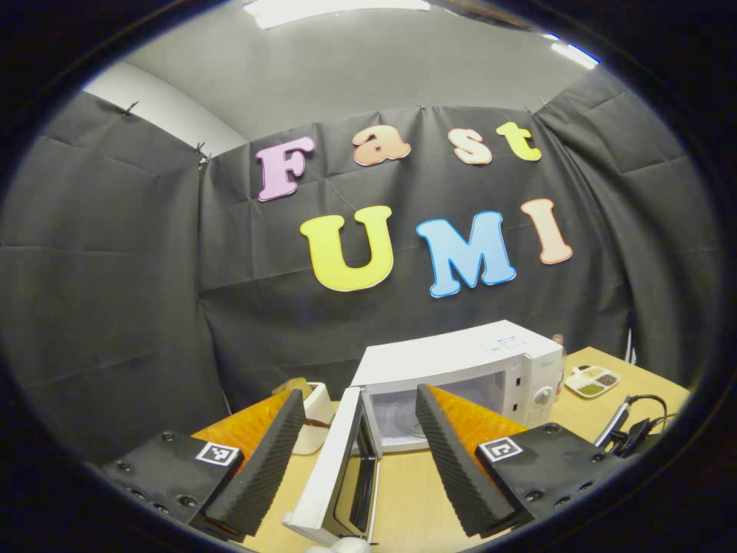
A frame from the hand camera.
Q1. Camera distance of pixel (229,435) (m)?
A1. Pixel (229,435) sits about 0.074 metres away.

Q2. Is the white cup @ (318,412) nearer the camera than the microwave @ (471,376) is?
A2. no

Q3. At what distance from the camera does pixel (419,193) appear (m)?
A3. Approximately 0.952 metres.

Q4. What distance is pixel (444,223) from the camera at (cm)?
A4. Around 92.1 centimetres.

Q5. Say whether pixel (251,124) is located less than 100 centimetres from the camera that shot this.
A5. no

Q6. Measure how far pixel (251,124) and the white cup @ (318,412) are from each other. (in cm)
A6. About 292.5 centimetres.

